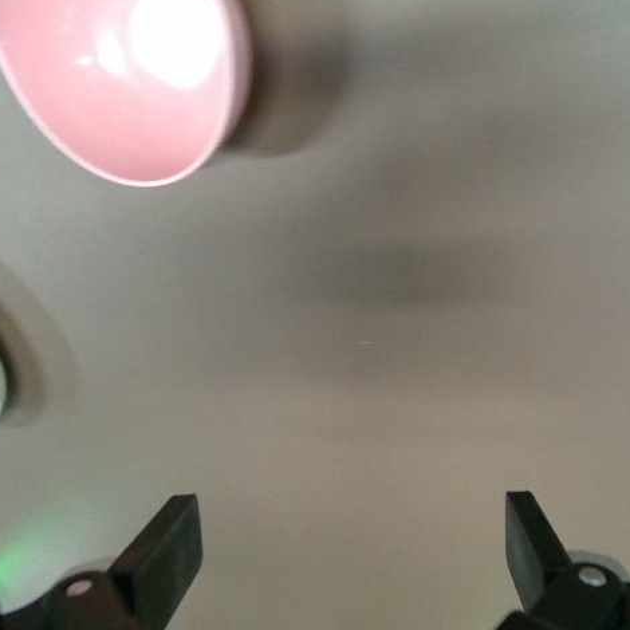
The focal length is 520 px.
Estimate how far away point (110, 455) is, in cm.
52.0
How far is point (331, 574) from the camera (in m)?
0.511
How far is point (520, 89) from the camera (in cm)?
26.0
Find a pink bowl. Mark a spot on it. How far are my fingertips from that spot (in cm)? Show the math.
Where the fingertips would meet: pixel (355, 499), depth ≈ 16.4 cm
Pink bowl: pixel (132, 77), depth ≈ 29.7 cm
Ahead = object depth - fingertip depth = 29.7 - 16.4 = 13.3 cm
Right of the fingertips ≈ -13.8 cm
Down from the fingertips ≈ -19.5 cm
Total distance = √(ahead² + right² + down²) = √(13.3² + (-13.8)² + (-19.5)²) = 27.3 cm
